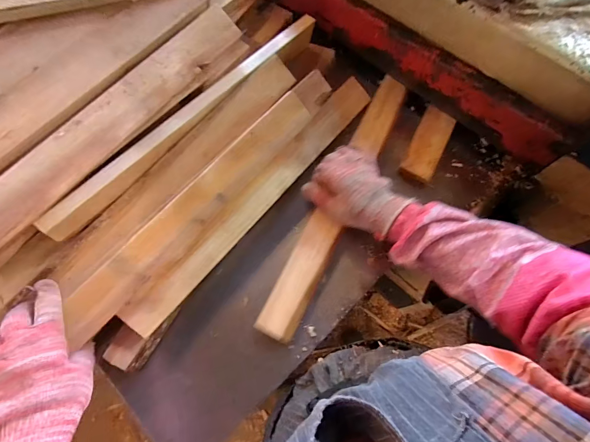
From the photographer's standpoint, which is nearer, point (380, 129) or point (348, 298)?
point (348, 298)

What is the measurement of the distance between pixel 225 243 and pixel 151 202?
112 mm

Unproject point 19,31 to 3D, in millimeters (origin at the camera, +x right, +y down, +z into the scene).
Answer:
(-297, -205, 358)

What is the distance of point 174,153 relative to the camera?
43.7cm

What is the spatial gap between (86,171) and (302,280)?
0.289 metres

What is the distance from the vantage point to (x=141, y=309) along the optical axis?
0.406 meters

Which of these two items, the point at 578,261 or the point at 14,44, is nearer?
the point at 578,261

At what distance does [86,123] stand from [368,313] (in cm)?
111.5

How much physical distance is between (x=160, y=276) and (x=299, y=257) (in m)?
0.180

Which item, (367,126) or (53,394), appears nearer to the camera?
(53,394)

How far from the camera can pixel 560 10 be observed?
15.02 inches

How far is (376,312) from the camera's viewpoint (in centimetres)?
126.5

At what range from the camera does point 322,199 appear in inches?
18.10

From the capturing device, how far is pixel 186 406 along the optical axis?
472mm

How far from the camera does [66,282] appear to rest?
1.285 ft

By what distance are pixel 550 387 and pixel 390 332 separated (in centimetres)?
113.8

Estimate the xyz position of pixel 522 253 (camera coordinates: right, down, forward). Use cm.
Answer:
(22.5, 3.2, 32.7)

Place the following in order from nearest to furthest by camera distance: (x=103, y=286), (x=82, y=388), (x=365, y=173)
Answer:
(x=82, y=388) → (x=103, y=286) → (x=365, y=173)

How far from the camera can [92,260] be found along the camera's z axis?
40.9cm

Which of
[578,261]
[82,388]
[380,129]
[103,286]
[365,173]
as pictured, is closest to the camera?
[578,261]

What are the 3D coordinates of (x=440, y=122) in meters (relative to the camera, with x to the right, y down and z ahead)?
(0.230, -0.156, 0.524)

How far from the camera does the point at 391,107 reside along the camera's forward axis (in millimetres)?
526

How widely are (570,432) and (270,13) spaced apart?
69.9cm
